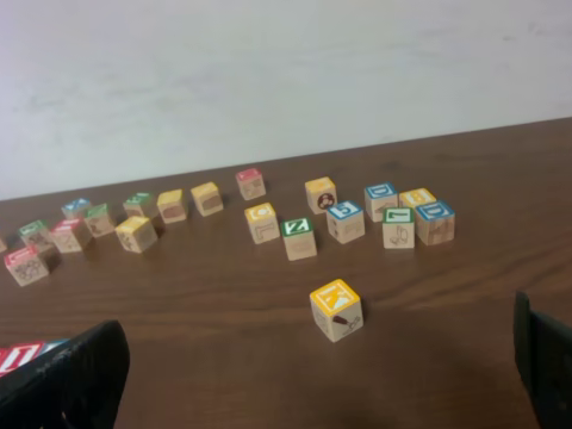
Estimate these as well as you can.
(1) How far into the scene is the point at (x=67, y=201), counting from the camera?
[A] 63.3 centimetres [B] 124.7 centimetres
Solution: [A]
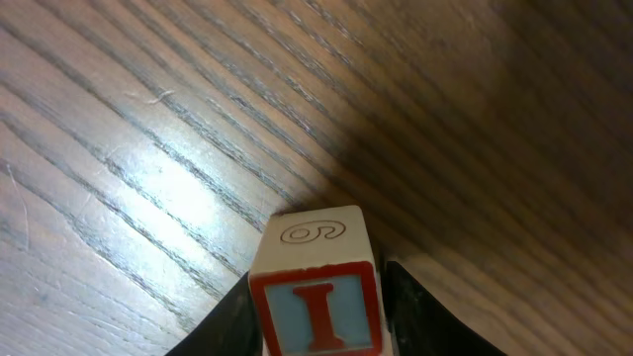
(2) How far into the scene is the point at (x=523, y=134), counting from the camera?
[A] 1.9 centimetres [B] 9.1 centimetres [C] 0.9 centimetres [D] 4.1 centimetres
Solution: [B]
